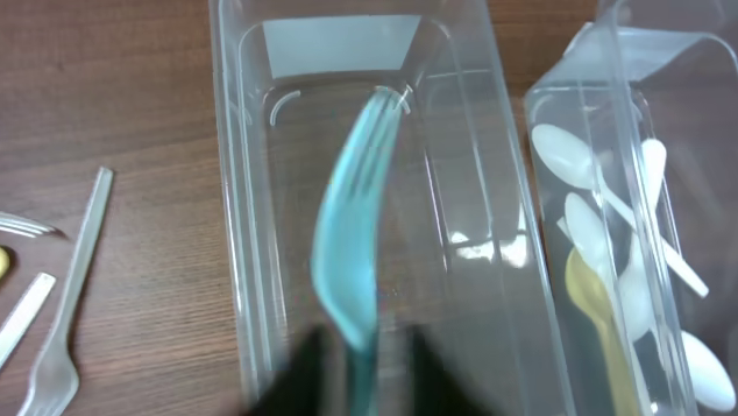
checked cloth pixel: Not in frame
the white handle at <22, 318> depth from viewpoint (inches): 8.6
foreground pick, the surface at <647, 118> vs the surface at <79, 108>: surface at <79, 108>
